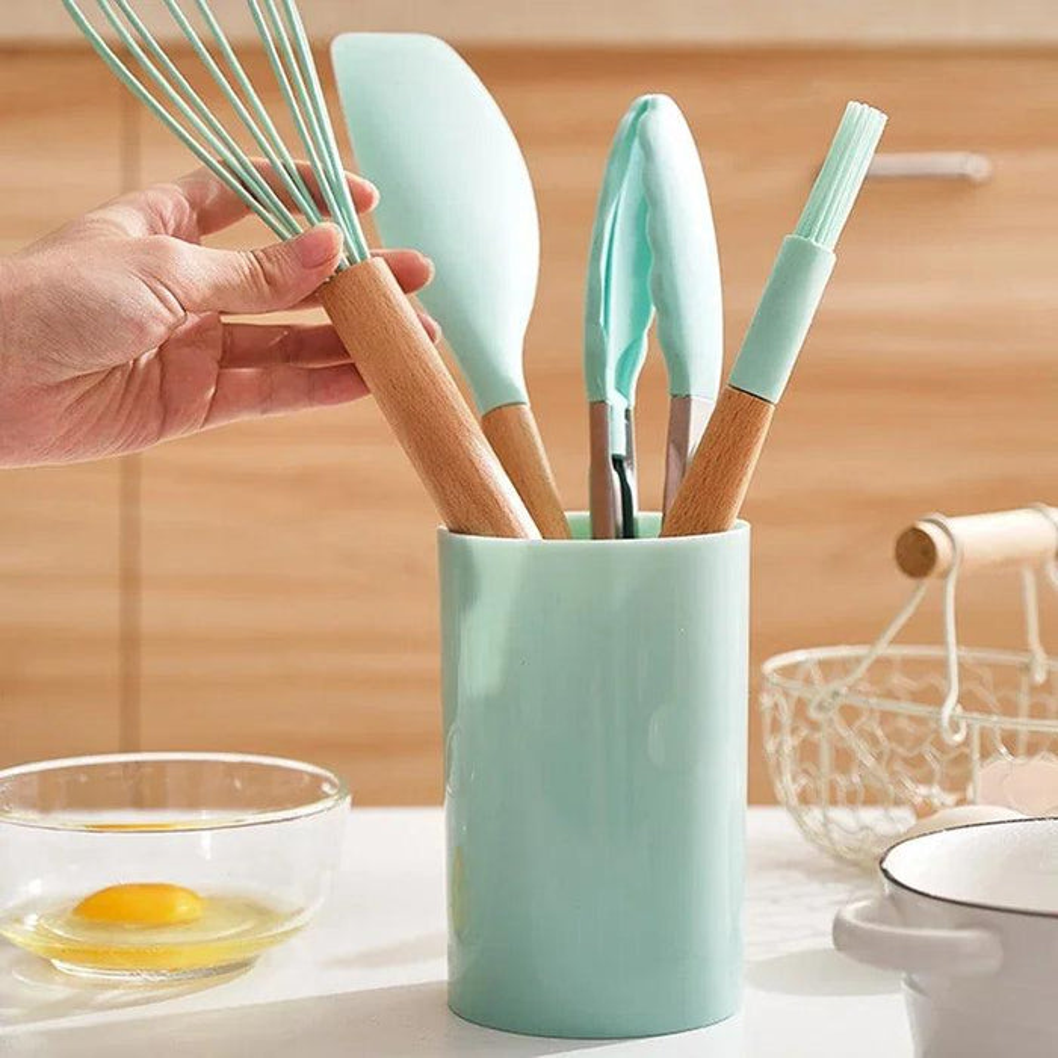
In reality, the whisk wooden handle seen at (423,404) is 25 millimetres wide.
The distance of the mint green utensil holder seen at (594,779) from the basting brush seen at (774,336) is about 158 millimetres.
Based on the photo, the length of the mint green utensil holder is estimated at 172 millimetres.
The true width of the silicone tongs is 47 millimetres.
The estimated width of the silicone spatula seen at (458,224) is 55 millimetres.
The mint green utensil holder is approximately 98 millimetres in width.
